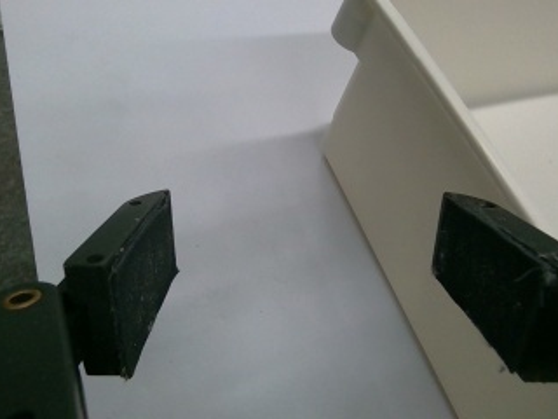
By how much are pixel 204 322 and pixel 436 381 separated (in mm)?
100

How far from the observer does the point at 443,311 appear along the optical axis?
14.5cm

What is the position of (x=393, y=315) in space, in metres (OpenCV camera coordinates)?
(0.050, 0.047, 0.168)

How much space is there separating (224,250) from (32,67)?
0.130 metres

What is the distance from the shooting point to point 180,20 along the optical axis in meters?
0.215

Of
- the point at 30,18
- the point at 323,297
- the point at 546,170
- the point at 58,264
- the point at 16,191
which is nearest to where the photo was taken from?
the point at 58,264

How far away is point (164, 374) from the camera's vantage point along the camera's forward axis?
5.39 inches

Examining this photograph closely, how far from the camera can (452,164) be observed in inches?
4.79

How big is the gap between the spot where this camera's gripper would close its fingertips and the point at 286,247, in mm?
61

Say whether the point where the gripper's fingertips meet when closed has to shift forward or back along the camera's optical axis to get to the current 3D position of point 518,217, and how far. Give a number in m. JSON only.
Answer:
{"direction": "back", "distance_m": 0.024}

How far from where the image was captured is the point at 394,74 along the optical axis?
13.4cm

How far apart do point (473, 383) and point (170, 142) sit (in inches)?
6.35

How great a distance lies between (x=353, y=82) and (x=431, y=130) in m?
0.047

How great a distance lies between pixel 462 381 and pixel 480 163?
0.088 metres

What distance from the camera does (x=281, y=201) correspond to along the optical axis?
18.0cm

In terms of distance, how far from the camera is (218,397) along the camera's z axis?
13.8cm

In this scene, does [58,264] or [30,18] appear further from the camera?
[30,18]

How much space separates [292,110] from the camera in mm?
206

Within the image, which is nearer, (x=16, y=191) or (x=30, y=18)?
(x=30, y=18)

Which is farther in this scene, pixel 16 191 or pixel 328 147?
pixel 16 191

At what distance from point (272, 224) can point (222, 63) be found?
0.324ft

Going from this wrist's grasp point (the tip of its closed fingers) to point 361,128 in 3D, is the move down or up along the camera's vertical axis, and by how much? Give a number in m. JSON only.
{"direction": "up", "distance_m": 0.036}

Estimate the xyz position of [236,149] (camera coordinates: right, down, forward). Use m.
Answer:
(-0.021, -0.030, 0.187)

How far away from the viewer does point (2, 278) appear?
627mm

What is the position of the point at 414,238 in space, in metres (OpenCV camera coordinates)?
(0.053, 0.011, 0.150)

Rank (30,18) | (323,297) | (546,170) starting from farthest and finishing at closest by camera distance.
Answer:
(546,170) → (30,18) → (323,297)

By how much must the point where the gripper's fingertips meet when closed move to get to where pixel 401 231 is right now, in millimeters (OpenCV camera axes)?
(44, 7, 43)
